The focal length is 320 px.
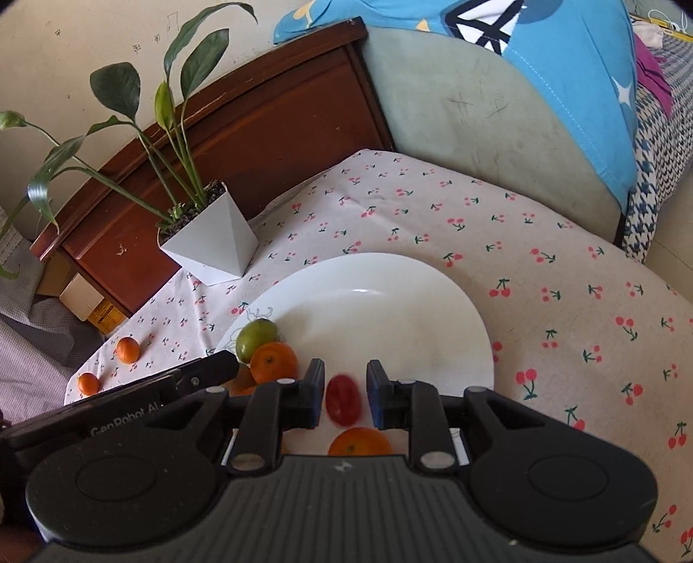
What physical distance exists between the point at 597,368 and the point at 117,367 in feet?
1.53

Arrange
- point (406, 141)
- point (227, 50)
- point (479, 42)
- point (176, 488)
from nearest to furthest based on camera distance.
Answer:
point (176, 488)
point (479, 42)
point (406, 141)
point (227, 50)

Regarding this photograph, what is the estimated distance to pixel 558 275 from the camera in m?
0.18

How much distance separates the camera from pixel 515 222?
223 millimetres

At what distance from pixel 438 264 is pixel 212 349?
0.672 feet

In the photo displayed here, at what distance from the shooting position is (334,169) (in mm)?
405

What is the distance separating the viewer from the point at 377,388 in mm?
102

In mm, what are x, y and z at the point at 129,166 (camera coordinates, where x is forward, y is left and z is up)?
(277, 232, 135)

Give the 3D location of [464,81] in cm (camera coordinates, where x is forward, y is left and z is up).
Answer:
(24.4, -11.7, 19.9)

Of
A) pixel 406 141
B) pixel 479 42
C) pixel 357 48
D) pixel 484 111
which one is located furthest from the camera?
pixel 406 141

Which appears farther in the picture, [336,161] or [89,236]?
[336,161]

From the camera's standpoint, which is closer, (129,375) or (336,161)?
(129,375)

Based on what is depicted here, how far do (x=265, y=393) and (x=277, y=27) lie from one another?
0.73 m

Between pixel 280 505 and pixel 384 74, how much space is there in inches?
17.14

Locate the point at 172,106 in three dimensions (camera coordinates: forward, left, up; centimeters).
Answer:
(22.6, 15.3, 16.5)

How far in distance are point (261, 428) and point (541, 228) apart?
0.766ft

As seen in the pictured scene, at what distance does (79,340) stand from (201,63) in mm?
533

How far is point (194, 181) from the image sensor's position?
0.923ft

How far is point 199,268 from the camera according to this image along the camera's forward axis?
1.030ft

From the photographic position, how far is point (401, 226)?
275mm

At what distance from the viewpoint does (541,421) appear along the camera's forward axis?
0.210 feet

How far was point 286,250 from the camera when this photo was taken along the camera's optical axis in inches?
13.01

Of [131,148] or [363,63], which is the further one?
[363,63]
